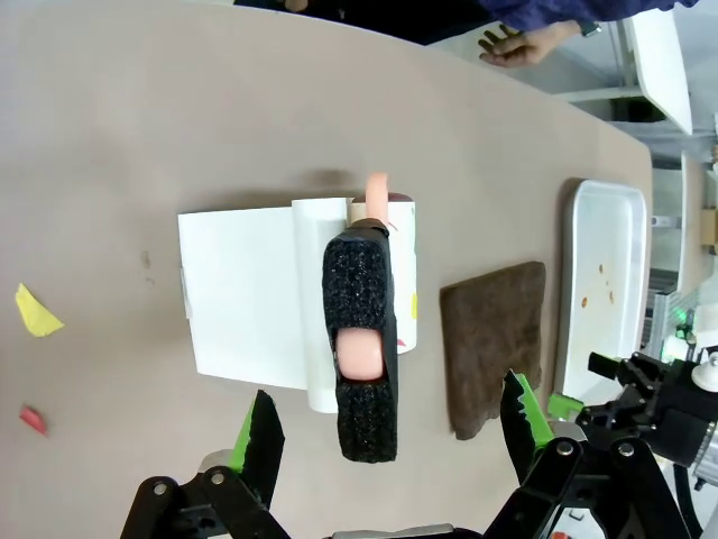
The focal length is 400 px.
<question>Identify the one closer to the camera: the spot at pixel (294, 377) or the black-handled pink lint roller at (361, 338). Reply in plain English.</question>
<answer>That's the black-handled pink lint roller at (361, 338).</answer>
<question>Report the depth value at the spot at pixel (44, 204). Give it in metres. Roughly is fine. Reply in plain English.</question>
<answer>It's roughly 0.18 m from the lens.</answer>
<question>Looking at this photo, is the spot at pixel (511, 348) or the spot at pixel (654, 93) farther from where the picture was taken? Reply in plain English.</question>
<answer>The farther one is the spot at pixel (654, 93).</answer>
<question>Q: distance between the black-handled pink lint roller at (361, 338) and the spot at pixel (44, 204)? Give it in metres. Roughly is fine. Reply in plain English.</question>
<answer>Roughly 0.20 m.</answer>
